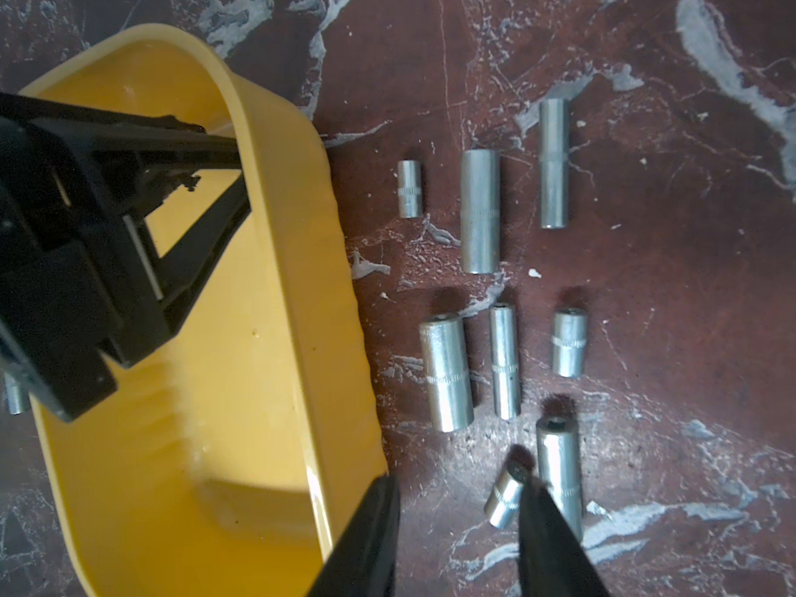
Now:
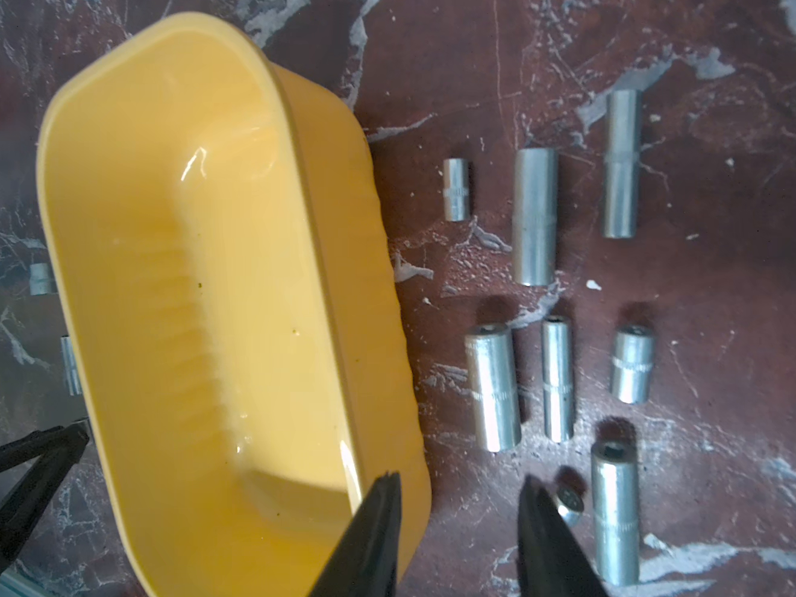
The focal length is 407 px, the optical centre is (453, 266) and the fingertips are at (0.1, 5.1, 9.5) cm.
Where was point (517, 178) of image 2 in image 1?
[464, 177]
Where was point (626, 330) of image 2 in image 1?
[563, 311]
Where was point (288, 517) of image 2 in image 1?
[247, 523]
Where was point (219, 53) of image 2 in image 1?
[182, 63]
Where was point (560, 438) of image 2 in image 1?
[508, 416]
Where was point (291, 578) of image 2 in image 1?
[251, 581]
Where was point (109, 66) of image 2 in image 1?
[65, 74]
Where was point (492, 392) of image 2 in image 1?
[445, 375]
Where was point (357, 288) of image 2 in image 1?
[316, 289]
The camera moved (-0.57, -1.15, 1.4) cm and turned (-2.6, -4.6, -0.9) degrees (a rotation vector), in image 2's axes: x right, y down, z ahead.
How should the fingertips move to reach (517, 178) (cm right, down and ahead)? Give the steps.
Same point in image 1: (464, 177)
Lens distortion: small
With the camera's turn undone = (464, 177) rotated by (2.6, 4.6, 0.9) degrees = (499, 157)
Parallax in y = 157 - 178 = -21 px
Pixels from centre = 157 - 266 = -109 px
Depth = (focal length * move down - pixels from centre * move ahead) / parallax = (407 * (-1.15) - (-109) * 1.4) / (-21) = (-468.05 - (-152.6)) / (-21) = -315.45 / (-21) = 15.0 cm
Right of the camera: about 2.3 cm
Down from the camera: about -3.0 cm
Offset = (right, down, depth) - fingertips = (2.3, -3.0, 15.0) - (0.1, 5.1, 9.5) = (2.2, -8.1, 5.5) cm
If I closed now, would that point be between the fingertips? no
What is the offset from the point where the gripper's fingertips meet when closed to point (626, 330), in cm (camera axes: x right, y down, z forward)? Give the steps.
Same point in image 1: (563, 311)
Lens distortion: small
With the camera's turn undone = (563, 311) rotated by (2.6, 4.6, 0.9) degrees = (598, 295)
Parallax in y = 295 - 330 = -35 px
Pixels from centre = 295 - 266 = 29 px
Depth = (focal length * move down - pixels from centre * move ahead) / parallax = (407 * (-1.15) - 29 * 1.4) / (-35) = (-468.05 - 40.6) / (-35) = -508.65 / (-35) = 14.5 cm
Right of the camera: about 6.2 cm
Down from the camera: about 2.1 cm
Offset = (right, down, depth) - fingertips = (6.2, 2.1, 14.5) - (0.1, 5.1, 9.5) = (6.1, -3.0, 5.0) cm
If I closed now, would that point be between the fingertips? no
